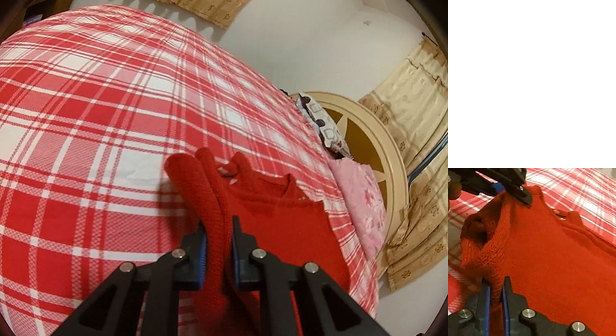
camera to the coarse-knit red wool sweater at pixel (572,269) distance pls
In m, please. Just the number. 0.20
distance from camera to the spot at pixel (500,266) in m? Just the number. 0.11
Which one is closer to the lens, the spot at pixel (577,286) or the spot at pixel (480,331), in this image? spot at pixel (480,331)
Can you tell how far the spot at pixel (612,257) is from the camera in m? Just the number. 0.27
